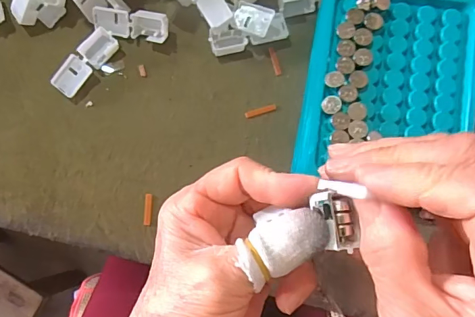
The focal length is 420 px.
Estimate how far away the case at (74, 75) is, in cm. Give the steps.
Edge pixels: (83, 59), (59, 91)
True span: about 2.9 cm
Span in pixels = sqrt((83 - 59)^2 + (91 - 59)^2) = 40 px
Distance from the camera = focal length * true span / span in pixels = 420 * 2.9 / 40 = 30.4 cm
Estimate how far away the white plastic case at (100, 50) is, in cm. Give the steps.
Edge pixels: (85, 60), (111, 34)
True span: about 2.7 cm
Span in pixels = sqrt((111 - 85)^2 + (60 - 34)^2) = 37 px
Distance from the camera = focal length * true span / span in pixels = 420 * 2.7 / 37 = 30.6 cm
